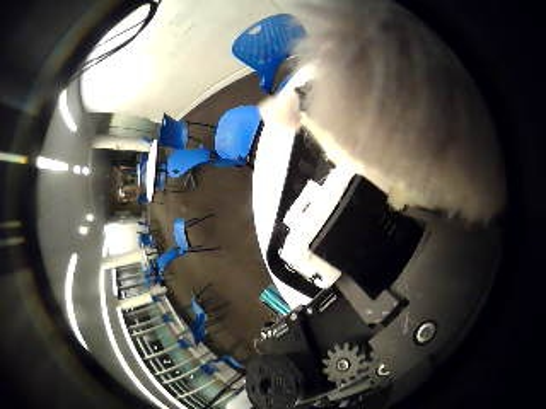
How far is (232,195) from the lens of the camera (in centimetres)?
166.8

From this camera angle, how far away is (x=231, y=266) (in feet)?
5.662

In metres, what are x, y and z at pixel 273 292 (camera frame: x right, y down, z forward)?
(0.011, 0.366, 0.446)

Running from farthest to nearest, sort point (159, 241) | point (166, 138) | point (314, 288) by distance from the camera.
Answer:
point (159, 241)
point (166, 138)
point (314, 288)

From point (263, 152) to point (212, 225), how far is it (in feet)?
6.169

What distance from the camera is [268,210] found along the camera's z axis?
35.8cm

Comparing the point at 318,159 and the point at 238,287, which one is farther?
the point at 238,287

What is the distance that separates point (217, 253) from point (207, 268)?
574mm

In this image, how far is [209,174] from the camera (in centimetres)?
194.4

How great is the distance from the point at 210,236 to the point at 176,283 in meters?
3.496

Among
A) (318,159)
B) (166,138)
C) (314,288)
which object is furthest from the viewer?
(166,138)

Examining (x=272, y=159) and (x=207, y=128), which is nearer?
(x=272, y=159)

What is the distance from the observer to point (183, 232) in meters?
1.417

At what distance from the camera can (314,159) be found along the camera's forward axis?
261 millimetres

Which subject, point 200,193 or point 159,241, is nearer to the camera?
point 200,193

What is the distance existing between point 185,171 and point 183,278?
12.641ft

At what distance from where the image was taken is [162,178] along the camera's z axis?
2076 millimetres

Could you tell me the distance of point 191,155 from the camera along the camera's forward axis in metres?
0.708

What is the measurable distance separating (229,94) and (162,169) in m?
1.739

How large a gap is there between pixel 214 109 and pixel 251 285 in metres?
3.133

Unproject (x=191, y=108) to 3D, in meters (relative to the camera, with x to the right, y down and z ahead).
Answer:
(-2.092, -2.467, 2.536)

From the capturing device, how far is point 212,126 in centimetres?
169.2

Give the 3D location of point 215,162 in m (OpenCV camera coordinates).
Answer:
(-0.310, -0.217, 0.666)
